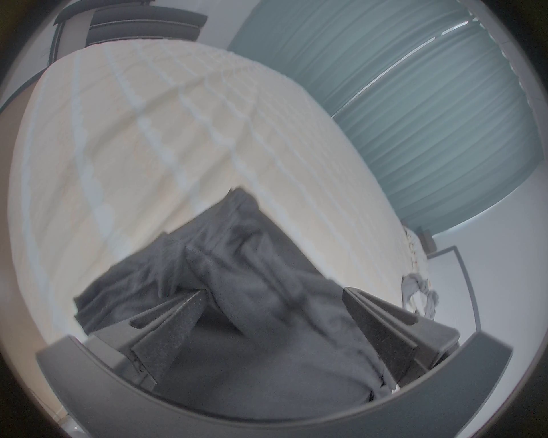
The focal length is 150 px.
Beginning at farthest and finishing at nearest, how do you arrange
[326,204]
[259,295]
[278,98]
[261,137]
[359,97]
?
[359,97] → [278,98] → [326,204] → [261,137] → [259,295]

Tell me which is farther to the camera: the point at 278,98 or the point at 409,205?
the point at 409,205

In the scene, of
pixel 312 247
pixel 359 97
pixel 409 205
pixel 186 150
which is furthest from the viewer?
pixel 409 205

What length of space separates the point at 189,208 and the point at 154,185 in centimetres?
3.6

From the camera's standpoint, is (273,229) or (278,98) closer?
(273,229)

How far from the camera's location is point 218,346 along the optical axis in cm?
7.9

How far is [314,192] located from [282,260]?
0.161 meters

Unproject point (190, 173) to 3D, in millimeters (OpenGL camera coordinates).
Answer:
(-80, 44, -128)

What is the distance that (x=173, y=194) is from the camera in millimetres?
110

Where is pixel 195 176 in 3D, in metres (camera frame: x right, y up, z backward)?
(-0.076, 0.041, -0.130)

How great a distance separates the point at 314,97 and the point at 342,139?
0.828m

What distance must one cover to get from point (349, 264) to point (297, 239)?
0.131 metres

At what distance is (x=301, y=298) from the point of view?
0.130 m

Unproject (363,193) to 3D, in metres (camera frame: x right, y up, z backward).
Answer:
(0.336, 0.098, -0.497)

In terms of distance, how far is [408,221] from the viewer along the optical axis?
129.0cm

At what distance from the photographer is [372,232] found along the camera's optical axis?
39.5cm

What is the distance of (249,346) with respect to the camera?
9.1 centimetres

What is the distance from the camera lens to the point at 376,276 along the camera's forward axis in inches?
11.60

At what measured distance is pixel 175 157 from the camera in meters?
0.123

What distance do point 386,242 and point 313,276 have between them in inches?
19.79

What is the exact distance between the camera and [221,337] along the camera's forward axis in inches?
3.31

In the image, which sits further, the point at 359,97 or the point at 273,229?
the point at 359,97

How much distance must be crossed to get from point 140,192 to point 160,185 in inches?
0.71
